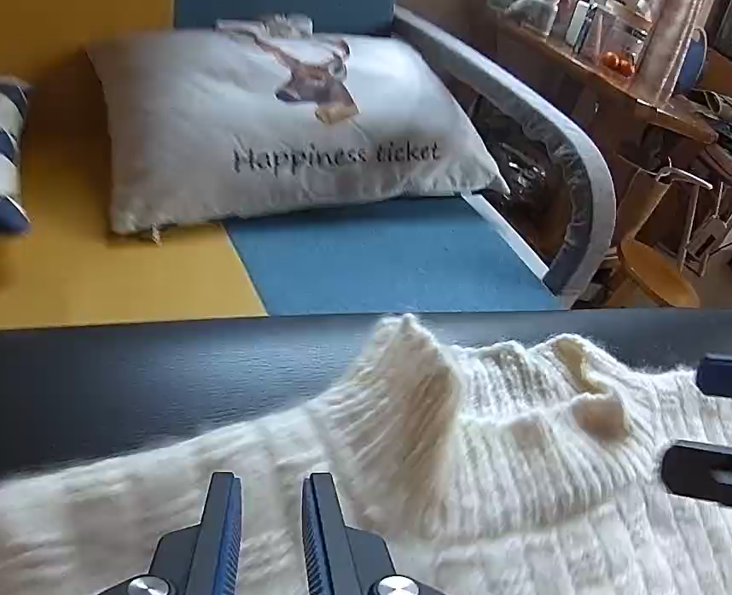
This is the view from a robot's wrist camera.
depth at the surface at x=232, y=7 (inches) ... 26.3
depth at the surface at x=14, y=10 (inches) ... 19.9
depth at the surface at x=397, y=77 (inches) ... 26.6
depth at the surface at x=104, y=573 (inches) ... 4.2
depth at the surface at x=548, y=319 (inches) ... 11.2
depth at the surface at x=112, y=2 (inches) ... 22.7
